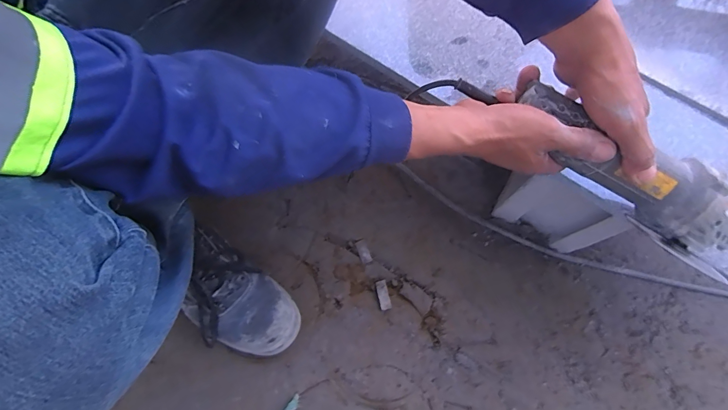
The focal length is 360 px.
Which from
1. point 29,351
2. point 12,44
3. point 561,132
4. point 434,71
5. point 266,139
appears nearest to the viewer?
point 29,351

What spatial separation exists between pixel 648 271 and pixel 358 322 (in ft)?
1.652

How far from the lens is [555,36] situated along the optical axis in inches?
12.61

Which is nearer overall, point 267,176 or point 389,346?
point 267,176

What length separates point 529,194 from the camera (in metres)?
0.519

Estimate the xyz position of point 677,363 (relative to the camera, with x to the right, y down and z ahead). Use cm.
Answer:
(49.0, 24.8, 56.3)

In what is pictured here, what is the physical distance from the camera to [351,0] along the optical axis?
0.539 metres

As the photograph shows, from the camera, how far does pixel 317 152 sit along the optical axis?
0.973 feet

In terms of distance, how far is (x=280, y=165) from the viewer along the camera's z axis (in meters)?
0.287

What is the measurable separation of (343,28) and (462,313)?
0.471 m

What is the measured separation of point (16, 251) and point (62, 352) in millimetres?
41

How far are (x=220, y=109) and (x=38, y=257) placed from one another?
157 millimetres

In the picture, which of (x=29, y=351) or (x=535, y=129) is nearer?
(x=29, y=351)

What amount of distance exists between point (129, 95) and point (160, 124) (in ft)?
0.082

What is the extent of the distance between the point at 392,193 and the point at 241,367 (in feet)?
1.217

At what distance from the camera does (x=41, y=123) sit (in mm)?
168

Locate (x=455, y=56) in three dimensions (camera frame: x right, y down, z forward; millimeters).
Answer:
(129, -211, 511)

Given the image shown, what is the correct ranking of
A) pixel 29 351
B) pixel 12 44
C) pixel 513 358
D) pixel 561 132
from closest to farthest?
pixel 29 351, pixel 12 44, pixel 561 132, pixel 513 358

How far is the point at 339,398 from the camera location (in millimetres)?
532

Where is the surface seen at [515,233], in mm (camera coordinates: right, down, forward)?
(254, 49, 607)

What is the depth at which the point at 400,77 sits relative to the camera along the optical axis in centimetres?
48.7

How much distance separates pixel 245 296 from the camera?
0.502m

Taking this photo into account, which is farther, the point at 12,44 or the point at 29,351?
the point at 12,44
